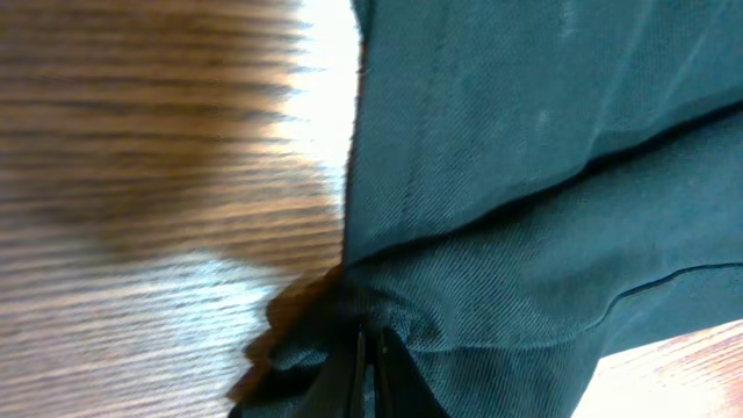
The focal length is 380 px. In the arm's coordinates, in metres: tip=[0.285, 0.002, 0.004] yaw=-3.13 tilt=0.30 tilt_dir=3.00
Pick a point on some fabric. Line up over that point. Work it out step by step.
Fabric: at (542, 254)
Where the gripper would land: (355, 305)
Gap right in the image ≈ 0.051 m
Gap up in the image ≈ 0.014 m
Image right, in the arm's axes = (cos(yaw), sin(yaw)) = (cos(-3.13), sin(-3.13)) = (-1.000, -0.012)
Image up, in the arm's axes = (-sin(yaw), cos(yaw)) = (0.012, -1.000)
Move = gap right × image right + gap up × image up = 0.051 × (-1.000, -0.012) + 0.014 × (0.012, -1.000) = (-0.051, -0.015) m
New position = tip + move = (0.285, 0.002) + (-0.051, -0.015) = (0.234, -0.013) m
Length of the move = √((-0.051)² + (-0.015)²) = 0.053 m
Already lined up (within 0.02 m)? 0.053 ≥ 0.02, so no
